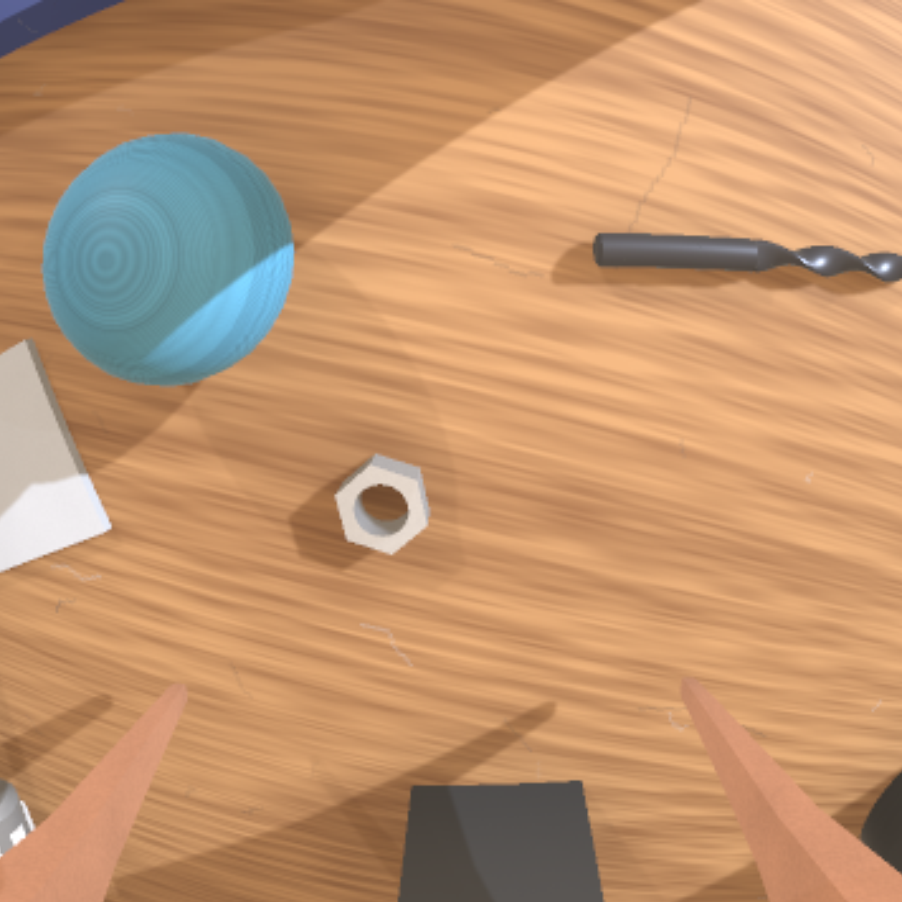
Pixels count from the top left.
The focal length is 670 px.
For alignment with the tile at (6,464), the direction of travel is left.
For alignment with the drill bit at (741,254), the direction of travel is right.
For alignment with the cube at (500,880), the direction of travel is right.
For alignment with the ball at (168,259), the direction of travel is left.
